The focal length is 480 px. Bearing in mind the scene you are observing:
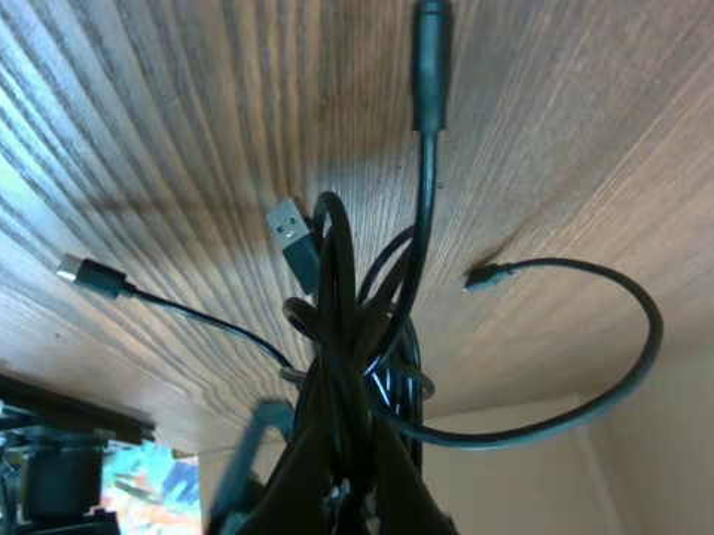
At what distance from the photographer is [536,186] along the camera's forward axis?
0.203m

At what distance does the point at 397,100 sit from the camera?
0.145 m

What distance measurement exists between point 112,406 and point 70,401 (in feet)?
0.184

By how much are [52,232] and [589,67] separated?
0.635 feet

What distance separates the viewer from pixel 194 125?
0.142 m

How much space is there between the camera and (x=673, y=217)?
252 mm

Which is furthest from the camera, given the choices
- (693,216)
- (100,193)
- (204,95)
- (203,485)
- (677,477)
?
(203,485)

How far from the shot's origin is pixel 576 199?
0.219 metres

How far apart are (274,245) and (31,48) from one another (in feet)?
0.391

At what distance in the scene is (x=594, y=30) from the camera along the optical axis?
5.17 inches

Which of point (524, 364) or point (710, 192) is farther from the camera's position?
point (524, 364)

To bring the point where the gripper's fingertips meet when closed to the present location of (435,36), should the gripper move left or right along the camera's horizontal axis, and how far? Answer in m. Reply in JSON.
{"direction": "right", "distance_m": 0.021}

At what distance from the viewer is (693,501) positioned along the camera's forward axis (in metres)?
0.714

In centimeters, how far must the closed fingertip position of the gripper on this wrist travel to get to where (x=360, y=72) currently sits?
9.6

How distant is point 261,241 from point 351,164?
6.2 cm

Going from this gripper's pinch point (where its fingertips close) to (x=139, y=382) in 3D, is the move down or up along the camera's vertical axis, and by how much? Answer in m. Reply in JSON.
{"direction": "down", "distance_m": 0.060}

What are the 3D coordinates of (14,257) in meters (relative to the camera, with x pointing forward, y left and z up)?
(0.192, 0.138, 0.004)

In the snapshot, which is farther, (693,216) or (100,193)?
(693,216)

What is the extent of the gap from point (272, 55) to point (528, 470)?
1001 mm

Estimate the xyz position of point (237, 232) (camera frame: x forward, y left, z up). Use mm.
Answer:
(200, 50, 14)

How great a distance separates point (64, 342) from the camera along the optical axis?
0.286 metres

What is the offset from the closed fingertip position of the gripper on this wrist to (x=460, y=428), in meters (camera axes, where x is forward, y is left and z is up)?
(0.860, -0.206, -0.286)

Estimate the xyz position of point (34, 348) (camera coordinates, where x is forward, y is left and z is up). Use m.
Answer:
(0.286, 0.193, -0.049)

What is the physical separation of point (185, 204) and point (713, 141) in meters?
0.209

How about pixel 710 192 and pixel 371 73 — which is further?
pixel 710 192

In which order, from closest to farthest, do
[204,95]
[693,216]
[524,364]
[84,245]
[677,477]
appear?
[204,95], [84,245], [693,216], [524,364], [677,477]

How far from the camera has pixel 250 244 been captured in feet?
0.692
